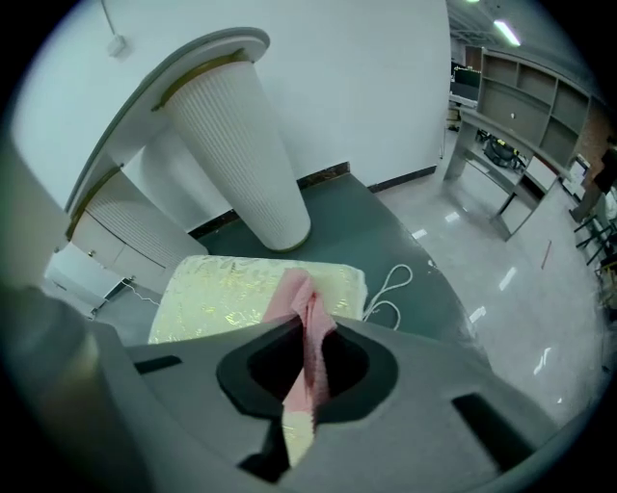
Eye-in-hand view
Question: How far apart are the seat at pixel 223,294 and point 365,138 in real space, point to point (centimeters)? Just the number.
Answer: 111.8

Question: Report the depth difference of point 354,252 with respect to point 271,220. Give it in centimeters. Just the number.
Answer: 8.2

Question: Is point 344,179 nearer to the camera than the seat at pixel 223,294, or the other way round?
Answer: seat at pixel 223,294

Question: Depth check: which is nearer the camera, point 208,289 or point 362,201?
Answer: point 208,289

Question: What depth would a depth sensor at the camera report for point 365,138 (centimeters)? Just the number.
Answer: 81.7

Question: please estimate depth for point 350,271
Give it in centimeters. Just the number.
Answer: 16.9

